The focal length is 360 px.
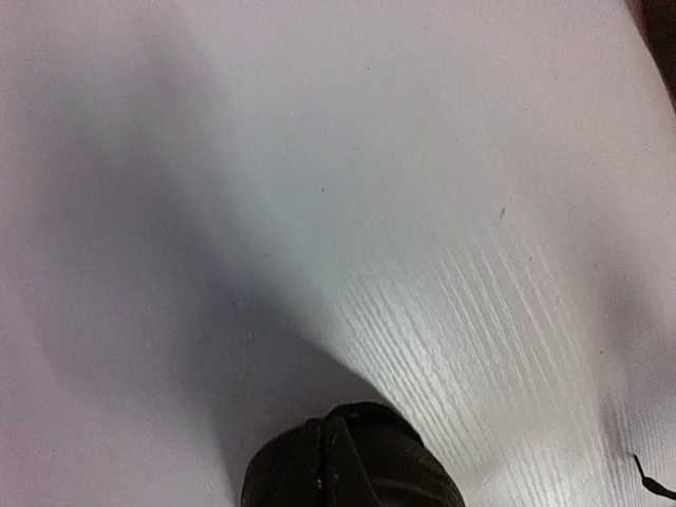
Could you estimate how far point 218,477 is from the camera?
0.125 metres

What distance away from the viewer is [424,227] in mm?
132

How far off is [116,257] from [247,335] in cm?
5.8

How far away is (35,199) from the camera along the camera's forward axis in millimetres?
115

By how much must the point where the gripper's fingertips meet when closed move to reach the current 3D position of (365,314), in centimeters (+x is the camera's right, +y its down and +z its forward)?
(1.3, -2.7, 3.6)

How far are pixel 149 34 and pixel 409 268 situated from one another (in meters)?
0.143

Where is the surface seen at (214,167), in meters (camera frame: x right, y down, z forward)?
(-0.041, -0.029, 0.123)

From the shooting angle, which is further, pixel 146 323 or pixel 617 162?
pixel 617 162

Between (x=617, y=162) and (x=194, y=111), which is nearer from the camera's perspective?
(x=194, y=111)

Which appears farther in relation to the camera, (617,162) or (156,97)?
(617,162)

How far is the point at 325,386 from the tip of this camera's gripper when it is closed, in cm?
3.6

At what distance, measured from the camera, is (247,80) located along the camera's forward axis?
0.124 m

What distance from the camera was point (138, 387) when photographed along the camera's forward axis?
0.399 feet

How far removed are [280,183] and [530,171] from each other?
0.345 ft

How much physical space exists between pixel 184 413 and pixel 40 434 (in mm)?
84

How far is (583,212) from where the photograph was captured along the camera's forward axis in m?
0.140

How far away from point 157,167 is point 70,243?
0.159 feet

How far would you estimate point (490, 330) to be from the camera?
5.35 inches

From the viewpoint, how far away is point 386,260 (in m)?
0.130

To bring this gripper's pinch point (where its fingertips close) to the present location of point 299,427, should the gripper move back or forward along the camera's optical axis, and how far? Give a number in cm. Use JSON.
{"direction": "forward", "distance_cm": 3.4}

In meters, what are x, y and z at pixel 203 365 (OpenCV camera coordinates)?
(-0.047, 0.044, 0.124)

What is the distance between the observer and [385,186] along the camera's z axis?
13.0 cm

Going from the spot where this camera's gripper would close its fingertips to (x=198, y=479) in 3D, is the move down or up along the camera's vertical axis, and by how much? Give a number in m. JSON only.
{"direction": "down", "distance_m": 0.047}

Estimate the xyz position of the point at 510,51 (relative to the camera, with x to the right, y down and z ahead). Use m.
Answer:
(0.084, -0.090, 0.135)

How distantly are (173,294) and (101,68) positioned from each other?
0.327ft
